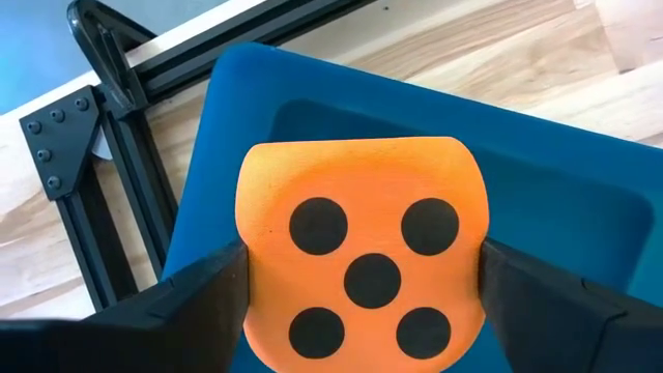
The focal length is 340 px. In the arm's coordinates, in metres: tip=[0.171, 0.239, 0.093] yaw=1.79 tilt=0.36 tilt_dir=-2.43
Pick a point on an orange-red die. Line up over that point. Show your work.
Orange-red die: at (363, 270)
Going straight down, the gripper lands at: (365, 247)
Offset right in the image ≈ 0.001 m
Offset up in the image ≈ -0.003 m
Image right, in the arm's axes = (cos(yaw), sin(yaw)) = (cos(1.79), sin(1.79)) = (-0.217, 0.976)
Image up, in the arm's axes = (-sin(yaw), cos(yaw)) = (-0.976, -0.217)
Move = offset right × image right + offset up × image up = 0.001 × (-0.217, 0.976) + (-0.003) × (-0.976, -0.217) = (0.003, 0.002) m
New position = tip + move = (0.171, 0.239) + (0.003, 0.002) = (0.174, 0.241) m
Distance to move = √(0.003² + 0.002²) = 0.004 m
Lined up before the move (within 0.02 m)? 0.004 < 0.02, so yes
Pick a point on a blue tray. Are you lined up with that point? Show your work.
Blue tray: at (539, 176)
Going straight down, the gripper lands at: (365, 247)
Offset right in the image ≈ 0.094 m
Offset up in the image ≈ 0.023 m
Image right, in the arm's axes = (cos(yaw), sin(yaw)) = (cos(1.79), sin(1.79)) = (-0.217, 0.976)
Image up, in the arm's axes = (-sin(yaw), cos(yaw)) = (-0.976, -0.217)
Move = offset right × image right + offset up × image up = 0.094 × (-0.217, 0.976) + 0.023 × (-0.976, -0.217) = (-0.043, 0.087) m
New position = tip + move = (0.171, 0.239) + (-0.043, 0.087) = (0.128, 0.326) m
Distance to move = √((-0.043)² + 0.087²) = 0.097 m
Lined up (within 0.02 m)? 0.097 ≥ 0.02, so no
